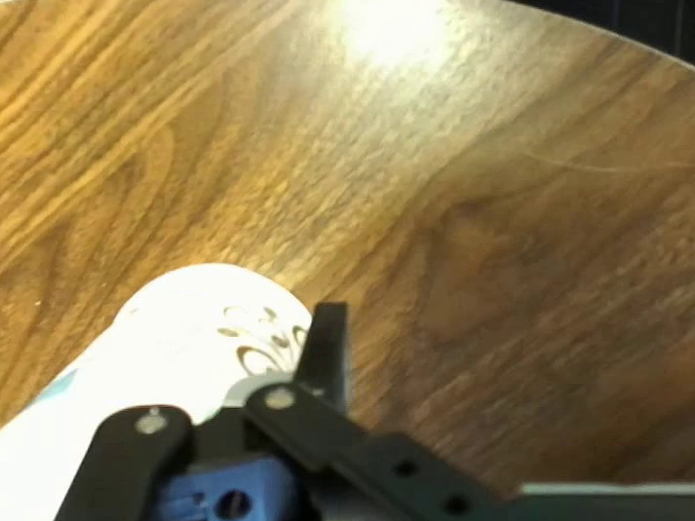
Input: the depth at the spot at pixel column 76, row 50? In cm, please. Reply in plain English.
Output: The spot at pixel column 76, row 50 lies at roughly 26.1 cm from the camera.
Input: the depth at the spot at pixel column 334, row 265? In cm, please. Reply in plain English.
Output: The spot at pixel column 334, row 265 lies at roughly 26.4 cm from the camera.
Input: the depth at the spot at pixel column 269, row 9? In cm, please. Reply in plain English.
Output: The spot at pixel column 269, row 9 lies at roughly 24.8 cm from the camera.
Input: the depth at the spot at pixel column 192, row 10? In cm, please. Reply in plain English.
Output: The spot at pixel column 192, row 10 lies at roughly 25.2 cm from the camera.
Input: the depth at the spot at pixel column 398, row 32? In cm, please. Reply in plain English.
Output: The spot at pixel column 398, row 32 lies at roughly 24.4 cm from the camera.
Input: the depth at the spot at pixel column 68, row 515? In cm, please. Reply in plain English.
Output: The spot at pixel column 68, row 515 lies at roughly 9.1 cm from the camera.
